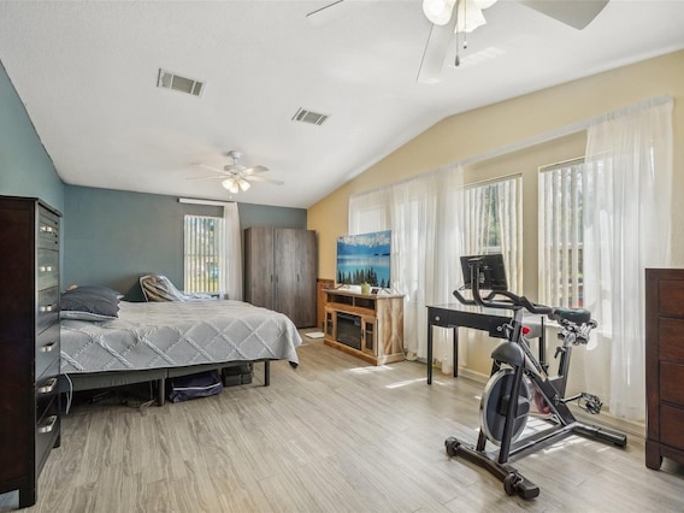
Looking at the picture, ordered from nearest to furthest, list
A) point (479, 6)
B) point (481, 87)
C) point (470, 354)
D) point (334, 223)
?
point (479, 6)
point (481, 87)
point (470, 354)
point (334, 223)

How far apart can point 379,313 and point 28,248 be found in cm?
335

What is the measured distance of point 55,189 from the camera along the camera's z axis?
4.57 m

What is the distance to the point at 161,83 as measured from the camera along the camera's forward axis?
3.03 metres

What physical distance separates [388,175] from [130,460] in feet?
13.9

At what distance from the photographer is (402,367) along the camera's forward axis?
406 centimetres

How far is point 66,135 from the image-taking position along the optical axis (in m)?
3.79

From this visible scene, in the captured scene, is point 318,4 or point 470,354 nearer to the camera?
point 318,4

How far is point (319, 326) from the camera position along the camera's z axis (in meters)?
6.54

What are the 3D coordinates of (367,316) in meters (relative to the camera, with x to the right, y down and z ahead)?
(0.33, 0.76, 4.35)

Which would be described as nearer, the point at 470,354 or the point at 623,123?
the point at 623,123

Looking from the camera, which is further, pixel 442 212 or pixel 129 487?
pixel 442 212

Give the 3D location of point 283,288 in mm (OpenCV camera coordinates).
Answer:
(-1082, 593, 6325)

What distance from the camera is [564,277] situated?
2935 mm

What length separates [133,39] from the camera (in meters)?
2.49

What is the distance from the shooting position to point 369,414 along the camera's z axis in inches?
108

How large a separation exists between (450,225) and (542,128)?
1.25 meters

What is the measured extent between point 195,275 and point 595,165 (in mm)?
5792

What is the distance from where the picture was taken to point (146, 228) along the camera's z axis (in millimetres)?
5646

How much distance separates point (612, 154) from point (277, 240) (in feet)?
16.3

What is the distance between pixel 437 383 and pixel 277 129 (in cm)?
331

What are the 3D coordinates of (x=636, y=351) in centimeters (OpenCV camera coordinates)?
(208, 67, 240)

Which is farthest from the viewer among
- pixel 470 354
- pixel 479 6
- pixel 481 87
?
pixel 470 354
